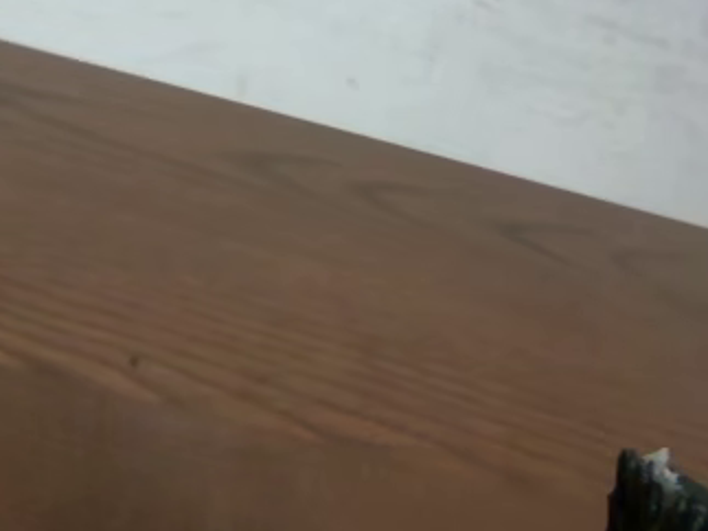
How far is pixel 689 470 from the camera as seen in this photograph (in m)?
0.383

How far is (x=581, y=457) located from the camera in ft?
1.202

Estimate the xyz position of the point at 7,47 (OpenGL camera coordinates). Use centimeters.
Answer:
(-29.0, 18.2, -56.8)

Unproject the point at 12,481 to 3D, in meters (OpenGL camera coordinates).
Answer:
(-0.129, -0.082, -0.260)

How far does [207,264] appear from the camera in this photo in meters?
0.405

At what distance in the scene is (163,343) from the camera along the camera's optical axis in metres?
0.343

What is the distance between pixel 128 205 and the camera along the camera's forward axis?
43.2 cm

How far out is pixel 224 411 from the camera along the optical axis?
1.052ft

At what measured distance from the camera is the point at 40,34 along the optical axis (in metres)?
0.570

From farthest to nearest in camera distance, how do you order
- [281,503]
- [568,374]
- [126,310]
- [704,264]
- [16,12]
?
1. [704,264]
2. [16,12]
3. [568,374]
4. [126,310]
5. [281,503]

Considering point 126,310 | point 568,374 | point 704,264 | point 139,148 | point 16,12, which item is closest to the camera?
point 126,310

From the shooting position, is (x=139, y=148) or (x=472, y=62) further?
(x=472, y=62)

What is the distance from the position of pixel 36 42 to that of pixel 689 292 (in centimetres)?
55.5

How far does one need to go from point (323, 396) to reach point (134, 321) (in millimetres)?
101

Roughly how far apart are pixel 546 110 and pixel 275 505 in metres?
0.435

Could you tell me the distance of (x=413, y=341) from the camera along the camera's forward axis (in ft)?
1.323

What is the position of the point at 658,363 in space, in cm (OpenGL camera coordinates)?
(18.7, -6.0, -45.7)

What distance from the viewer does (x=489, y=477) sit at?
1.106 feet

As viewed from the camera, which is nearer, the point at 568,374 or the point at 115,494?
the point at 115,494

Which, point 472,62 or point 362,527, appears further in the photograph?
point 472,62

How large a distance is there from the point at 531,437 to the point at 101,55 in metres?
0.453

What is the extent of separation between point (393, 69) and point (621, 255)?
9.16 inches

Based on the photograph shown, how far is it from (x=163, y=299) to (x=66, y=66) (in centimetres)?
30.2
